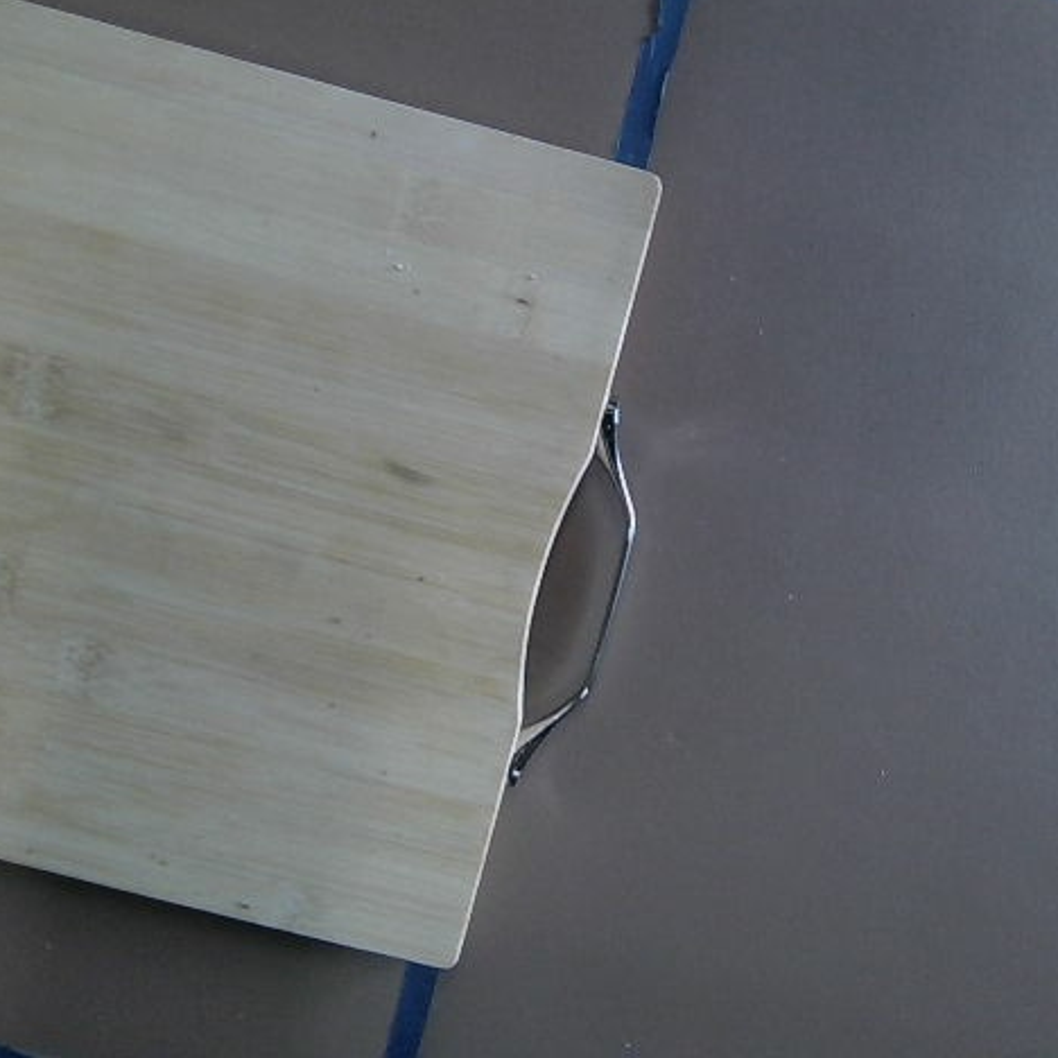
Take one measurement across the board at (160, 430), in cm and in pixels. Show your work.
True size ≈ 24.1 cm
Endpoints: (45, 868), (257, 66)
Apparent size = √((257 − 45)² + (868 − 66)²) = 830 px
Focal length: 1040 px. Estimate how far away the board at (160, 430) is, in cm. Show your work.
Depth = focal length × true size ÷ apparent size = 1040 × 24.1 ÷ 830 = 30.2 cm
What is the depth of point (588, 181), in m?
0.294
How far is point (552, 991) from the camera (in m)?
0.328
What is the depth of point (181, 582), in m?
0.301
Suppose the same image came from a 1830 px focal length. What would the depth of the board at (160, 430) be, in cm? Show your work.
Depth = focal length × true size ÷ apparent size = 1830 × 24.1 ÷ 830 = 53.1 cm
